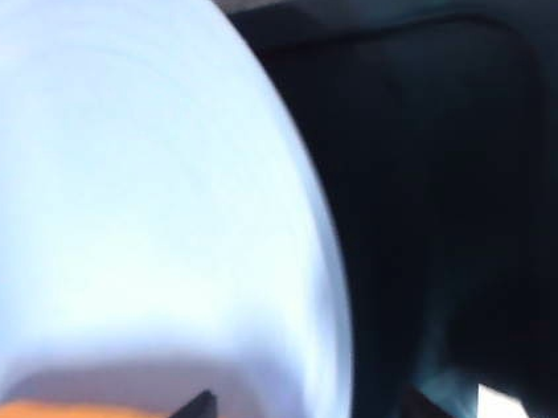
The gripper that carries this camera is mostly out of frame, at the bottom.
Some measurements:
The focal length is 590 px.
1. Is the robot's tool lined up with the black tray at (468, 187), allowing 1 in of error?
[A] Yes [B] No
B
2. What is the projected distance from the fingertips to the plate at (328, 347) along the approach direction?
0.9 in
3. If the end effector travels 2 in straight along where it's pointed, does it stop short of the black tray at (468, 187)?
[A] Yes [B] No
B
